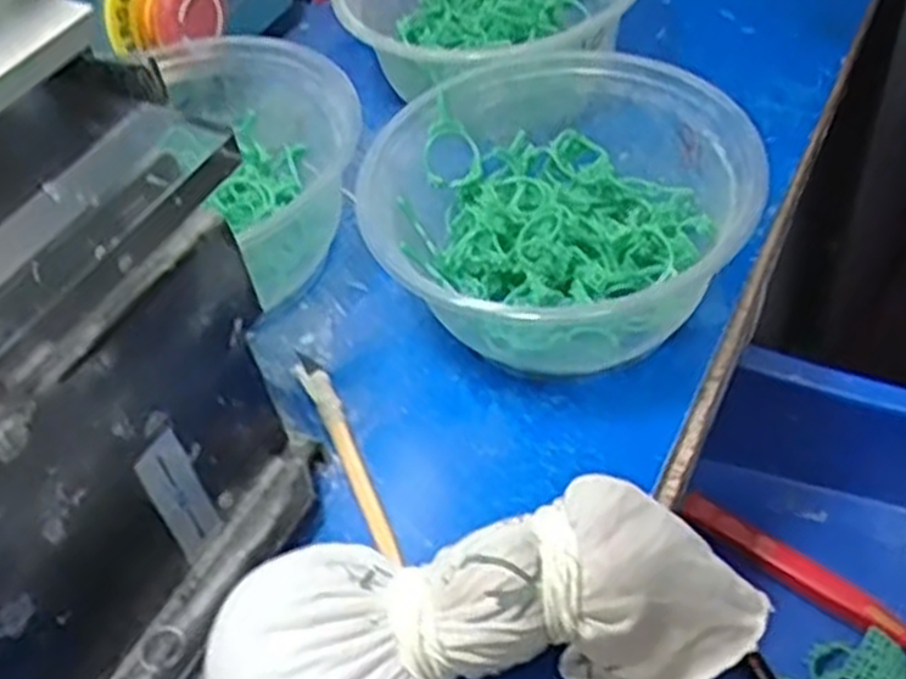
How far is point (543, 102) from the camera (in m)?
0.327
